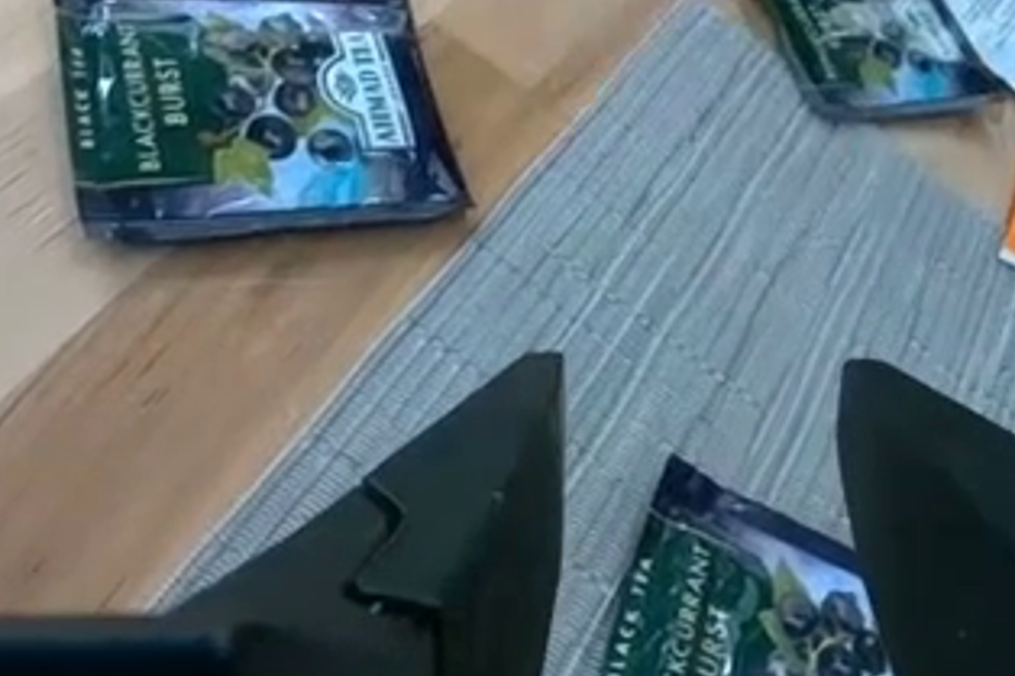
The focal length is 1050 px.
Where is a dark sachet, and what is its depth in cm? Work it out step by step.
Location: (244, 85)
Opposite edges: (66, 106), (423, 75)
Apparent size = sqrt((423 - 66)^2 + (106 - 75)^2) = 358 px
True size ≈ 7.2 cm
Distance = focal length * true size / apparent size = 1050 * 7.2 / 358 = 21.1 cm
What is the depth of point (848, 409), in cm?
10.1
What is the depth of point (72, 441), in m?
0.170
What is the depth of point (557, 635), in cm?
18.4
